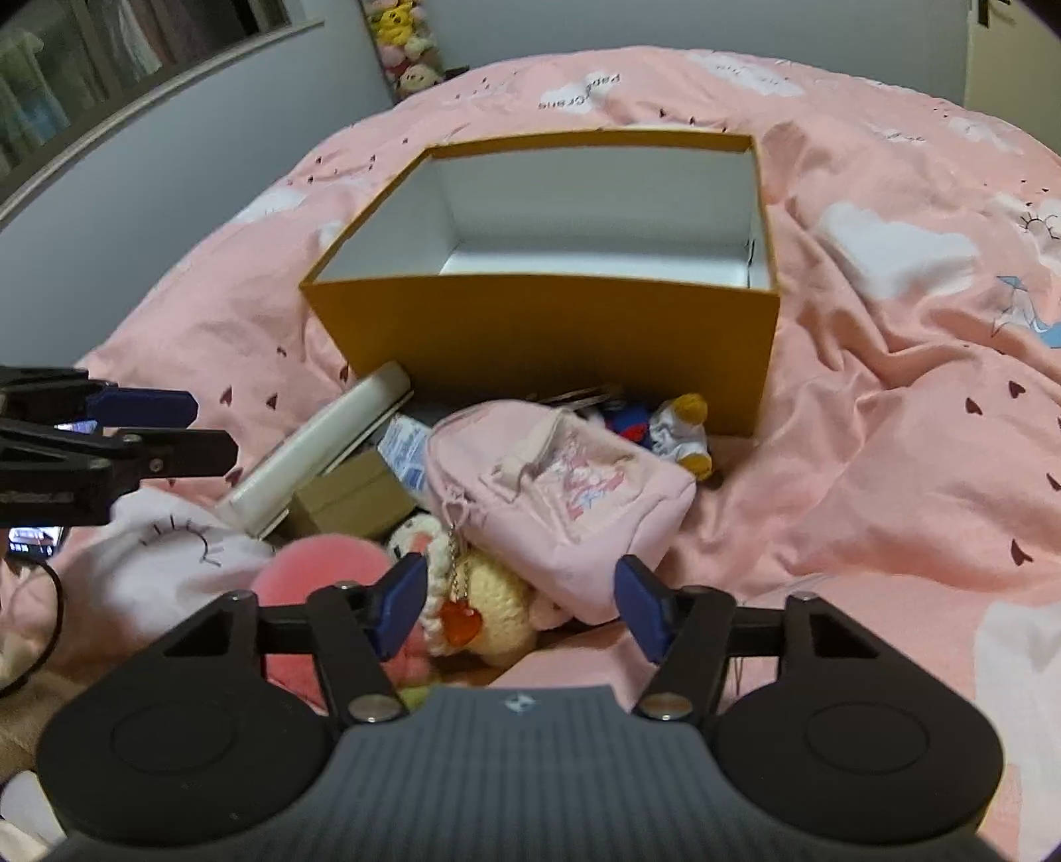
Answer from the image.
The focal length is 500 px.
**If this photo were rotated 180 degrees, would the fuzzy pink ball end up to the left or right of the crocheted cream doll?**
right

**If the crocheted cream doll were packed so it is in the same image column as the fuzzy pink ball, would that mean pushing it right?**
no

